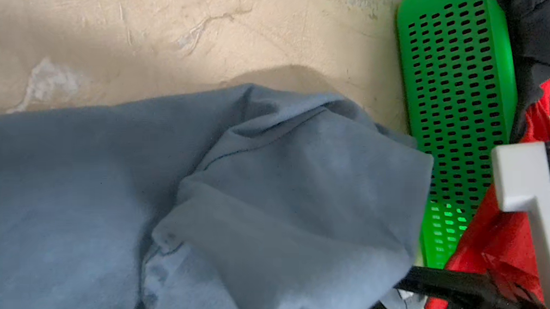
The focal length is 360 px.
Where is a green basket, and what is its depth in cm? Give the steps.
Location: (457, 63)
Edge pixels: (406, 94), (516, 91)
Apparent size = sqrt((516 - 406)^2 + (94 - 91)^2) = 110 px
True size: about 9.6 cm
Depth = focal length * true size / apparent size = 360 * 9.6 / 110 = 31.4 cm
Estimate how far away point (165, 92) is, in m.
0.176
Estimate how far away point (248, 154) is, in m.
0.193
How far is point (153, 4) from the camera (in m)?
0.177
